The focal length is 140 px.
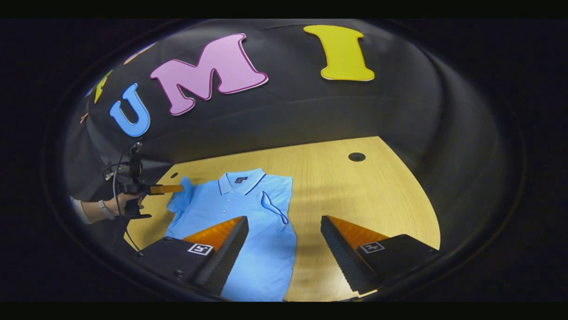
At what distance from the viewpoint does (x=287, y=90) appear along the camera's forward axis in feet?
1.247

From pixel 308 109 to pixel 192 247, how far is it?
488 millimetres

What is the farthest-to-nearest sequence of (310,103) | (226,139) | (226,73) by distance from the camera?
(226,139), (310,103), (226,73)

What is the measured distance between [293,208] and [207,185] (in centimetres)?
33.9

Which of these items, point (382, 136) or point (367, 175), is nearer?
point (367, 175)

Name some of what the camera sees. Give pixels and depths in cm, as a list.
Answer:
- shirt (262, 243): 25.7 cm
- lifted sleeve (180, 200): 39.5 cm

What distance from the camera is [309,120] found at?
1.579 ft

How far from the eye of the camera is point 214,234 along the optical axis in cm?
9.2

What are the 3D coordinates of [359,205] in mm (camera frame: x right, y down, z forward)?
(190, 125, 291)

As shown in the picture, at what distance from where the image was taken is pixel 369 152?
17.62 inches

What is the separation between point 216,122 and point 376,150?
61.8 centimetres

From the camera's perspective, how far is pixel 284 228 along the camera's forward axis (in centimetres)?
28.5

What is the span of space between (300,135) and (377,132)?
0.357m

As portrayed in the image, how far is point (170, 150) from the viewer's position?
0.553 metres

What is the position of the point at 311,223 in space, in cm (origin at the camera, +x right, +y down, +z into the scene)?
(6.3, 16.3, 28.6)

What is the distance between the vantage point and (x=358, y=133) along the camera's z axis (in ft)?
1.714

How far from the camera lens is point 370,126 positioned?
0.483 metres
